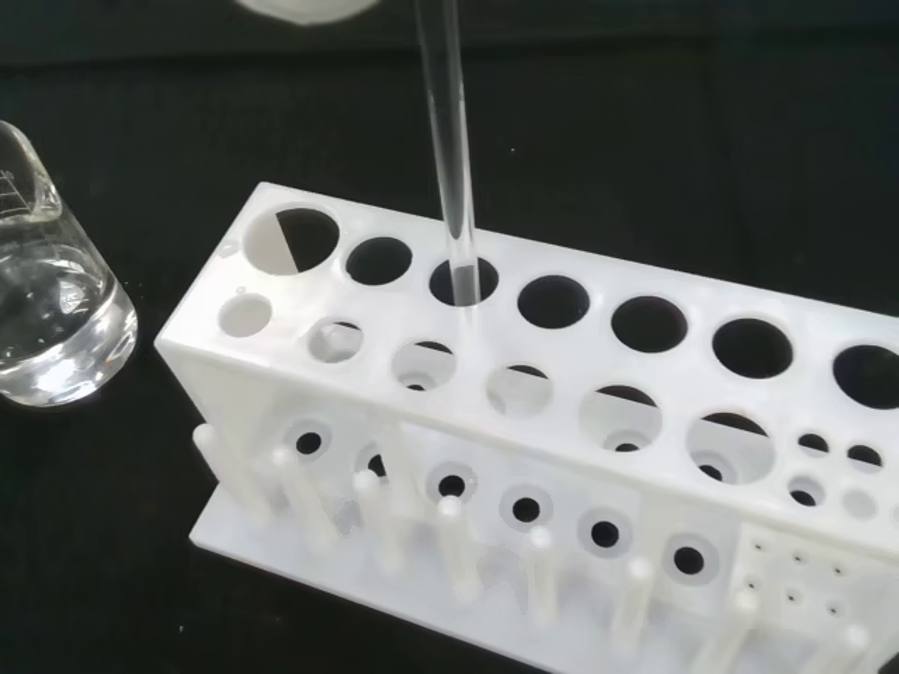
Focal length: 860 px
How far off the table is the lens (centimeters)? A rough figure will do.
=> 29
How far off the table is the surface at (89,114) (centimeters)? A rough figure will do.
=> 0
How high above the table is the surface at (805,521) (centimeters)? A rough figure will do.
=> 9
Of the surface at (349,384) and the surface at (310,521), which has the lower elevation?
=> surface at (310,521)
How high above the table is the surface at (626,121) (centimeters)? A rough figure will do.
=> 0
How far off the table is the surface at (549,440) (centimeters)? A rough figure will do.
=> 9
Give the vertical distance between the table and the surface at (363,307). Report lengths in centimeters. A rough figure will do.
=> 9
